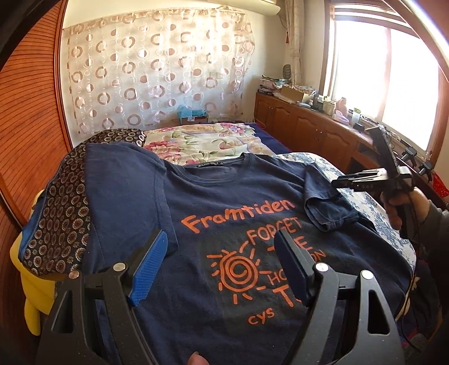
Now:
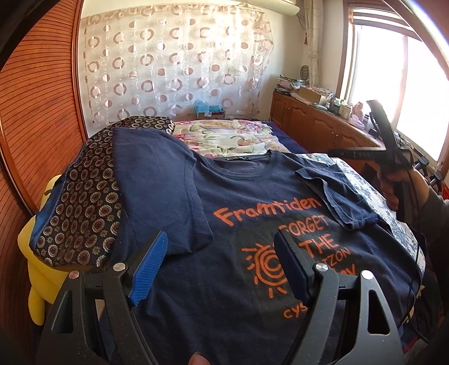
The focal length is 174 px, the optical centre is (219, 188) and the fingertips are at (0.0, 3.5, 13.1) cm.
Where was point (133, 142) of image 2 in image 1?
[103, 157]
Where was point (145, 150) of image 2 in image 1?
[114, 164]
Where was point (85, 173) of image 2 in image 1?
[62, 188]
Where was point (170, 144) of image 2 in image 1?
[139, 156]
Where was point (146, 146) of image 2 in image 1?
[115, 161]
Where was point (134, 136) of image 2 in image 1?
[104, 151]
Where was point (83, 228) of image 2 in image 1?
[60, 240]
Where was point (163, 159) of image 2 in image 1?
[131, 172]
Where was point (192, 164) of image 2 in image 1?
[163, 174]
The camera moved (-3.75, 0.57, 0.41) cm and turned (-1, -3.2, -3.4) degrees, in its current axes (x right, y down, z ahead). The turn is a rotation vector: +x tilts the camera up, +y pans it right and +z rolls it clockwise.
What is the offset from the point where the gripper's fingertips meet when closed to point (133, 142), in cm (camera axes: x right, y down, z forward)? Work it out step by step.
Match in image 1: (103, 157)
Lens distortion: too large to triangulate
Depth by eye ≈ 23.0 cm
Right of the camera ≈ -12.9 cm
Down from the camera ≈ -6.9 cm
From the fingertips = (right, down, depth) − fingertips = (-12.9, -6.9, 23.0) − (0.0, 3.5, 13.1) = (-12.9, -10.4, 9.9) cm
Would the fingertips close on that exact spot? no
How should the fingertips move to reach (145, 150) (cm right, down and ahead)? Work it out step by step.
Match in image 1: (114, 164)
Lens distortion: too large to triangulate
Depth by eye ≈ 23.0 cm
Right of the camera ≈ -10.7 cm
Down from the camera ≈ -5.6 cm
From the fingertips = (right, down, depth) − fingertips = (-10.7, -5.6, 23.0) − (0.0, 3.5, 13.1) = (-10.7, -9.1, 9.9) cm
Would the fingertips close on that exact spot? no
